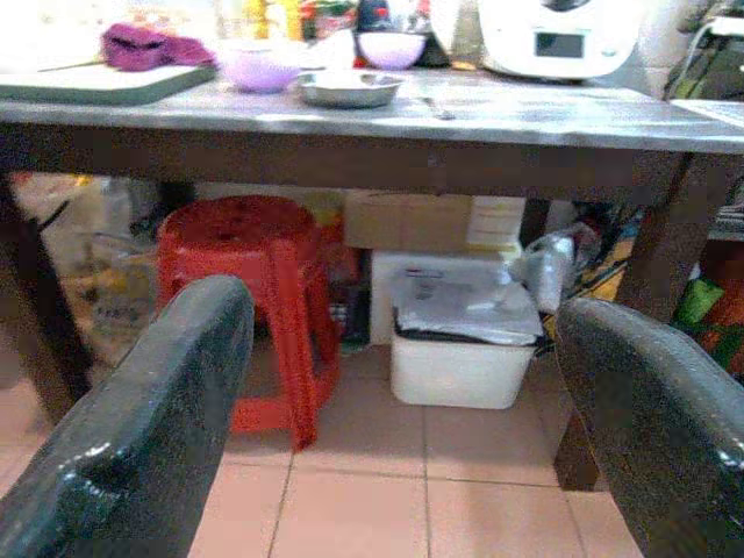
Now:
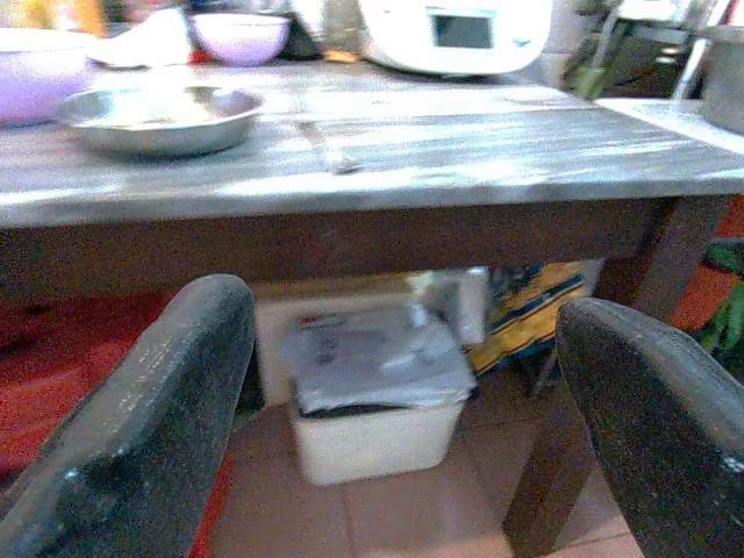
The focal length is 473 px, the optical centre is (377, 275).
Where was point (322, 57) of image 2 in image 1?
[450, 66]
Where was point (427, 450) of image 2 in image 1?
[496, 389]
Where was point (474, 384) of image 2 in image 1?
[541, 333]
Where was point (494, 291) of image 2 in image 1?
[575, 268]
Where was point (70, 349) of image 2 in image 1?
[259, 240]
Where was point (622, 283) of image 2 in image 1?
[653, 229]
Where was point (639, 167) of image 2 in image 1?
[654, 130]
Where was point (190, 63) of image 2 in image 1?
[354, 67]
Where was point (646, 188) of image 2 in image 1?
[653, 143]
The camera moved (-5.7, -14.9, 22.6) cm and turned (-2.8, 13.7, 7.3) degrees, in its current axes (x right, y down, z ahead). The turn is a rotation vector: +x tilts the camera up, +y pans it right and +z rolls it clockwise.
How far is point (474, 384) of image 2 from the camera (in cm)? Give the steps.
In image 1: (541, 333)
Lens distortion: small
Corrected for the turn = (541, 333) rotated by (2.8, -13.7, -7.3) degrees = (426, 294)
Shift in y = 294 - 384 = -90 px
Pixels from centre = 294 - 275 = 19 px
Depth = (focal length * move down - pixels from centre * move ahead) / shift = (473 * (-14.9) - 19 * 22.6) / (-90) = (-7047.7 - 429.4) / (-90) = -7477.1 / (-90) = 83.1 cm
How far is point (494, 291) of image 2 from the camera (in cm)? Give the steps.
In image 1: (575, 268)
Lens distortion: small
Corrected for the turn = (575, 268) rotated by (2.8, -13.7, -7.3) degrees = (449, 229)
Shift in y = 229 - 291 = -62 px
Pixels from centre = 229 - 275 = -46 px
Depth = (focal length * move down - pixels from centre * move ahead) / shift = (473 * (-14.9) - (-46) * 22.6) / (-62) = (-7047.7 - (-1039.6)) / (-62) = -6008.1 / (-62) = 96.9 cm
